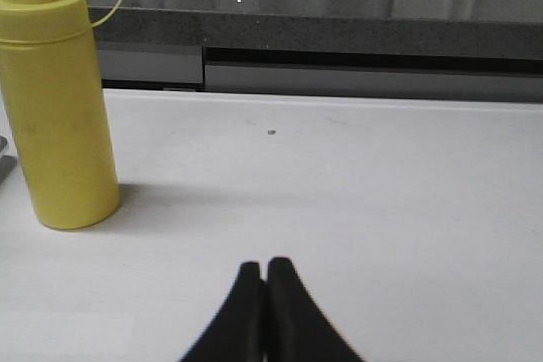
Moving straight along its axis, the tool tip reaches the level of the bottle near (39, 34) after 7.7 inches.
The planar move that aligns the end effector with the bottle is 5.3 inches left and 1.6 inches up.
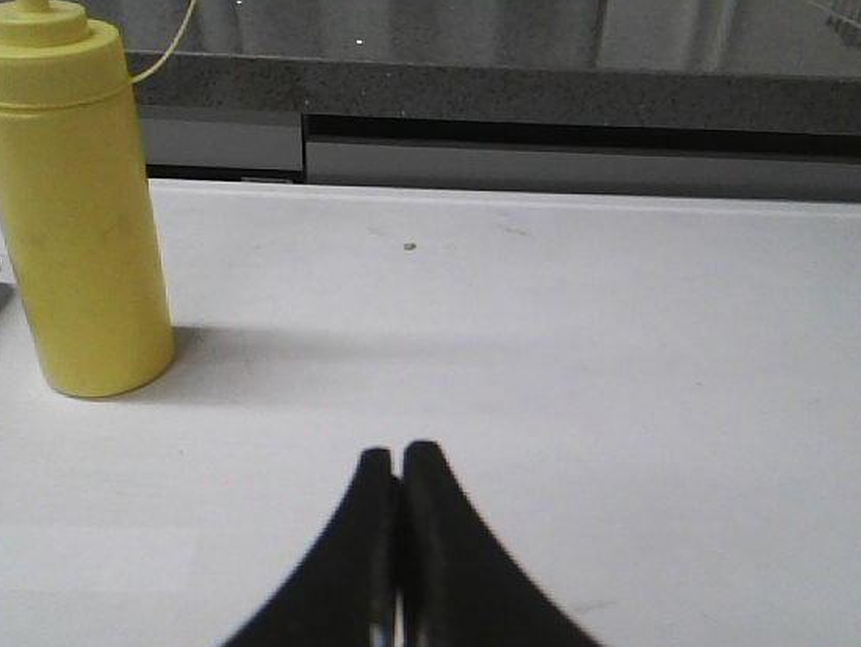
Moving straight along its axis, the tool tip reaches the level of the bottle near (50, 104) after 7.7 inches.
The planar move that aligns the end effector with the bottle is 5.3 inches left and 1.4 inches up.
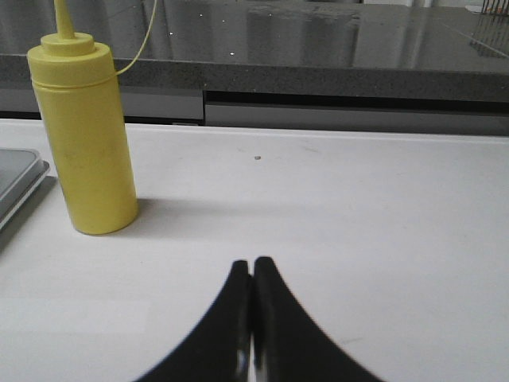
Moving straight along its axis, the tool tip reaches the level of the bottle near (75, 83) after 7.8 inches.
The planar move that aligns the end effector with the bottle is 5.3 inches left and 1.5 inches up.
